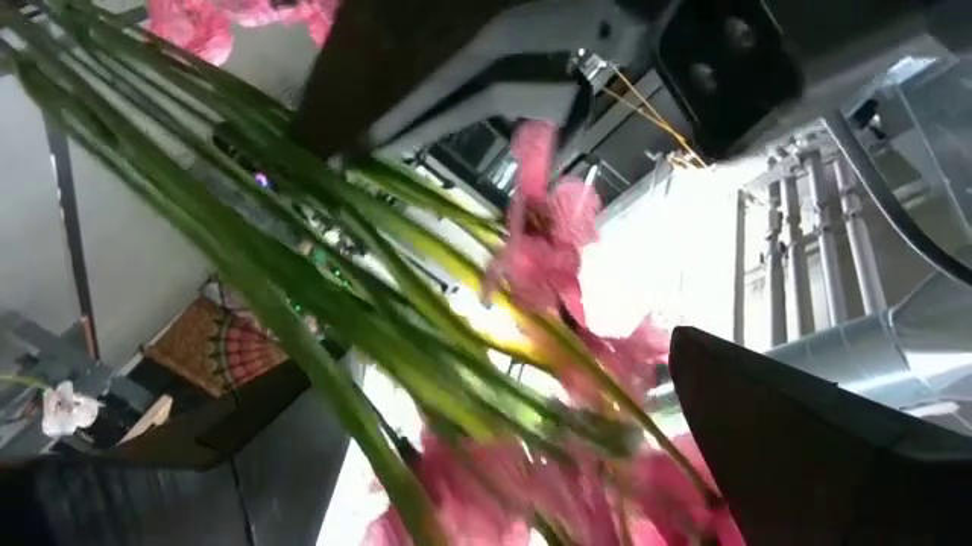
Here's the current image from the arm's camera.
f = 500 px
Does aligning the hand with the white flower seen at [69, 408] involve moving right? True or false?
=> false
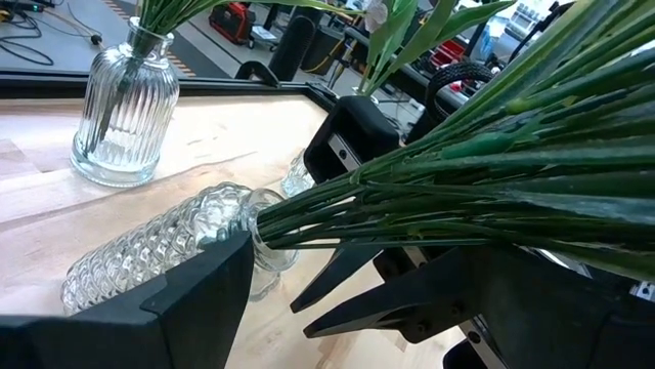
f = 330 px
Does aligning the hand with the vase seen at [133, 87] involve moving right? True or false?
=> false
